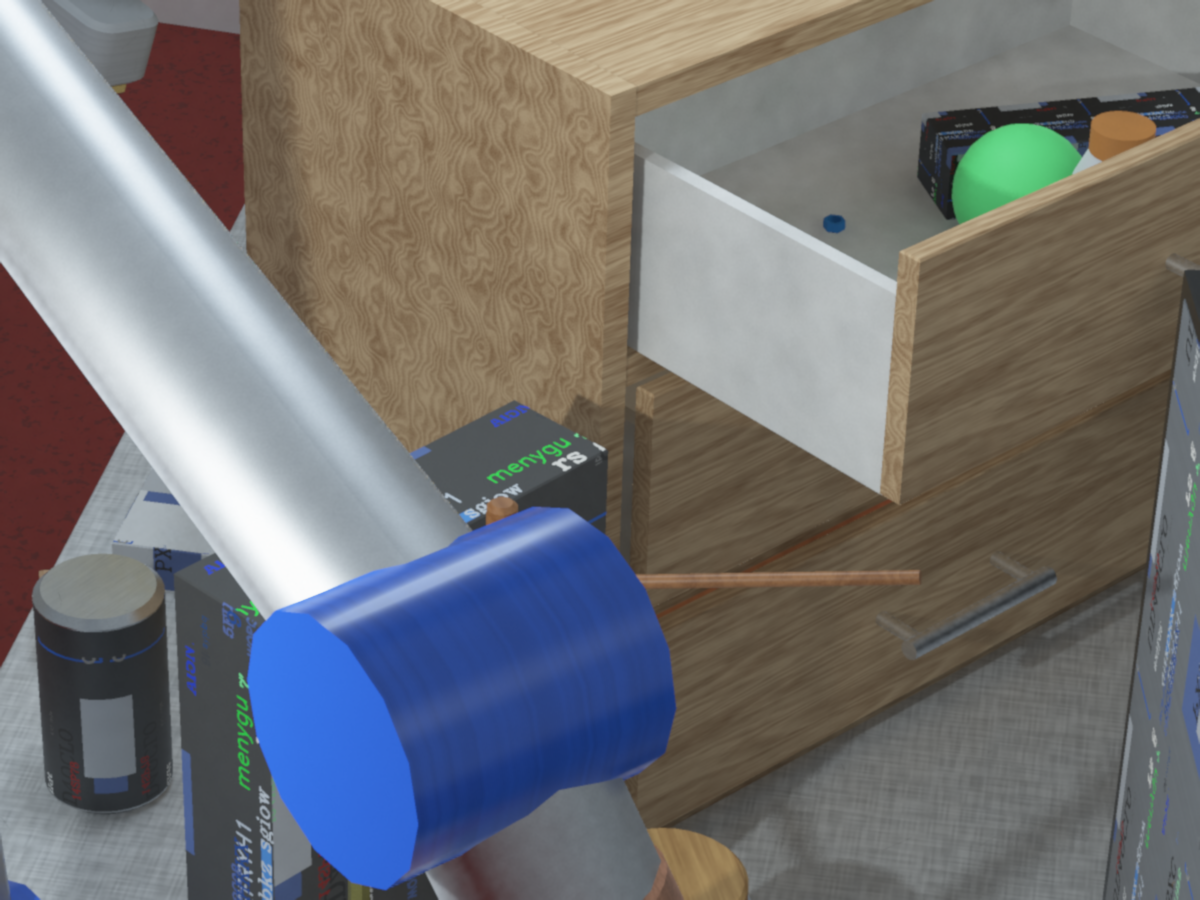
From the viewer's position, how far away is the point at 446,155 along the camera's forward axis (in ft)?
5.577

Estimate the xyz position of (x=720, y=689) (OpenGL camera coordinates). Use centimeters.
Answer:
(6.0, -12.0, -181.5)

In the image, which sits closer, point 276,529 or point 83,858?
point 276,529

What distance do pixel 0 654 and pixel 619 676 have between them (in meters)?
2.572

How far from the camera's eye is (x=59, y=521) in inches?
144.45

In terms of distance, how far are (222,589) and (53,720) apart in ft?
1.184

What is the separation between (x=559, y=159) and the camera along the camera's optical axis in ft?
5.362

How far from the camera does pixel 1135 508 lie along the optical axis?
201.3 centimetres

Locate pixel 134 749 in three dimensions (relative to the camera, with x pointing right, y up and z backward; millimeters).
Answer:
(-236, -152, -1833)

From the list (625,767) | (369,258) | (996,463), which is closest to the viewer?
(625,767)

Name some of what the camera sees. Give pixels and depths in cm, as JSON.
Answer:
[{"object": "can", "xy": [103, 683], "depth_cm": 180.5}]

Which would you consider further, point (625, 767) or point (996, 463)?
point (996, 463)

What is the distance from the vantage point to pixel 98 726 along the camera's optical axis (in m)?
1.819

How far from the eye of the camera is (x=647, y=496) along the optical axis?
1711 millimetres

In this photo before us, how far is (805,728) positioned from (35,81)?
84.2 centimetres

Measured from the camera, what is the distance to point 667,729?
3.248 ft

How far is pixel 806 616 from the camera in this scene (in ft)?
6.036
